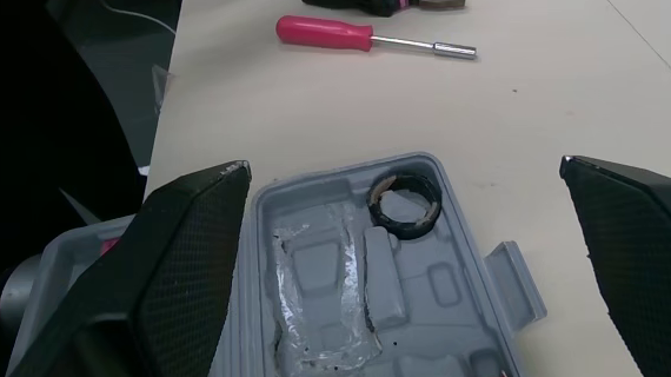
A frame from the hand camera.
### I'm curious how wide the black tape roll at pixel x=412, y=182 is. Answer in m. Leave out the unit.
0.05

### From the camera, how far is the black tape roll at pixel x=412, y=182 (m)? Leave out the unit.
0.31

